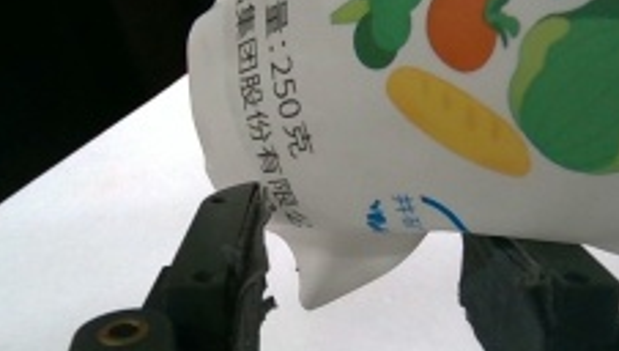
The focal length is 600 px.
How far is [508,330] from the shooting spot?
0.274 ft

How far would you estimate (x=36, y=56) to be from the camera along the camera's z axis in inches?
42.59

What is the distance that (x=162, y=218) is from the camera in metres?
0.33

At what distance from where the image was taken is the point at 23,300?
297mm

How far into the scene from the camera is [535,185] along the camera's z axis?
3.07 inches

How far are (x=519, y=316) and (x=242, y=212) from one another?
0.146 feet

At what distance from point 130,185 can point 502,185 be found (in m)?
0.33

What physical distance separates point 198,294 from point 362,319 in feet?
0.49

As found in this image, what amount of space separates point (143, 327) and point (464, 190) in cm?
4.7

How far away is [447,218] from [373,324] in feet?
0.43

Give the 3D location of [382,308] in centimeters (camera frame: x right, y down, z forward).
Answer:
(2.7, 4.9, 21.8)

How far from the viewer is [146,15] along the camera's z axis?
4.247 ft

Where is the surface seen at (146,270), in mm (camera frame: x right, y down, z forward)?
(-78, 46, 287)

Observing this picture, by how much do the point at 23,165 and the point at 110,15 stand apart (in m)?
0.36

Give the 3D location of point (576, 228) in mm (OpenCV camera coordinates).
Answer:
(36, 7, 79)

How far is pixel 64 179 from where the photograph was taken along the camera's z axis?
421mm

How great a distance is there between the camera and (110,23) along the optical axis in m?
1.23

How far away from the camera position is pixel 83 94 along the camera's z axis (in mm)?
1170
